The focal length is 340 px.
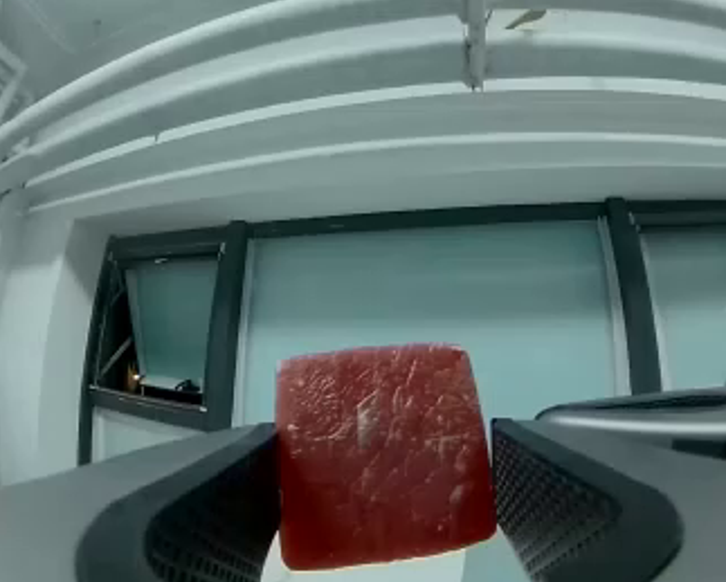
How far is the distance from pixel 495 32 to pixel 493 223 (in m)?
0.740

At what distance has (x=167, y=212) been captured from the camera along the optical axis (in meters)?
1.408

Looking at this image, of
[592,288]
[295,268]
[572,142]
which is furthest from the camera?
[295,268]

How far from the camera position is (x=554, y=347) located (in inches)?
46.23

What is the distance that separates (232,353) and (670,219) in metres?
1.937

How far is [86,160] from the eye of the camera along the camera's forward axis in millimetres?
1380

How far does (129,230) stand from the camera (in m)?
1.623

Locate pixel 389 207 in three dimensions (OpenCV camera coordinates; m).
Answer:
(0.108, -0.338, 1.344)

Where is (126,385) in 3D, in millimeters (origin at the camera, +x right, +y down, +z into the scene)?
(-1407, 575, 1802)

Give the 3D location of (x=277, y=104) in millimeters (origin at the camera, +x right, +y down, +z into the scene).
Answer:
(-290, -612, 1016)

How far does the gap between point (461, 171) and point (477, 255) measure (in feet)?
1.284

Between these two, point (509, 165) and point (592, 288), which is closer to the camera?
point (509, 165)

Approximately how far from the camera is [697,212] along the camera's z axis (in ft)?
3.360

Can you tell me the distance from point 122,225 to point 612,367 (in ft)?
7.665

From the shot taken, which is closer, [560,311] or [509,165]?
[509,165]

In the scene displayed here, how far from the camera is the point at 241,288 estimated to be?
1492 millimetres

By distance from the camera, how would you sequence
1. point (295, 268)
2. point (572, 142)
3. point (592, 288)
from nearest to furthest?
point (572, 142) → point (592, 288) → point (295, 268)

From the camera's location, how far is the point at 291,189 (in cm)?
121.1

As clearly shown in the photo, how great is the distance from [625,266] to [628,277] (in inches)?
1.77

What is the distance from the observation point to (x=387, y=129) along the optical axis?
3.733ft

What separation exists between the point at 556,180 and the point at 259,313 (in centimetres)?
132.5

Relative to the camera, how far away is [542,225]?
127.5cm
